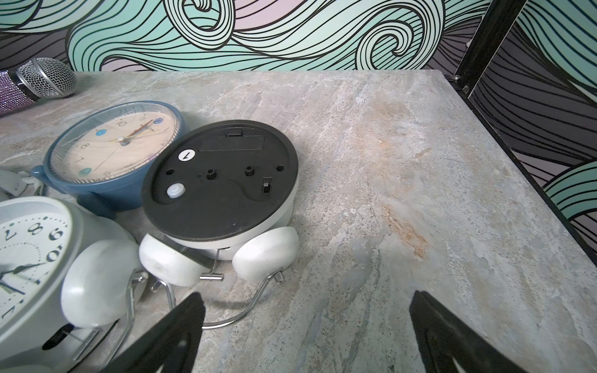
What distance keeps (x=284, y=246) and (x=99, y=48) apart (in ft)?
1.719

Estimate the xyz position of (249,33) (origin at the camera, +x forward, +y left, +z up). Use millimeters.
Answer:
(372, 96, 250)

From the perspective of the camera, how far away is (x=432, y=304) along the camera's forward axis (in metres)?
0.084

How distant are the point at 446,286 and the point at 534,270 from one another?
81mm

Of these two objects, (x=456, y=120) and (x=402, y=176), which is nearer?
(x=402, y=176)

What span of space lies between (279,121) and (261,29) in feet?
0.622

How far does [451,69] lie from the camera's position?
0.402m

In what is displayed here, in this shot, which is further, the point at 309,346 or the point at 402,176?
the point at 402,176

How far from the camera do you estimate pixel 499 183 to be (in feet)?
0.768

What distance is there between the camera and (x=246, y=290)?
0.164m

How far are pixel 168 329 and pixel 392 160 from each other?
247mm

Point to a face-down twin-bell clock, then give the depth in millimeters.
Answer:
(223, 180), 166 millimeters

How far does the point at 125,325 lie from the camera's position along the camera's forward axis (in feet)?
0.502

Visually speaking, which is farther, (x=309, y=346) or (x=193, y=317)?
(x=309, y=346)

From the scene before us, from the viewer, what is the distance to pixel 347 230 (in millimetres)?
195

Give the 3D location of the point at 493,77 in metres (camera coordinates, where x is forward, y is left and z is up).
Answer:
(0.337, -0.307, 0.161)

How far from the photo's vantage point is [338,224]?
19.9cm

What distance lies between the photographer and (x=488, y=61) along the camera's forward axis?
34.9 centimetres
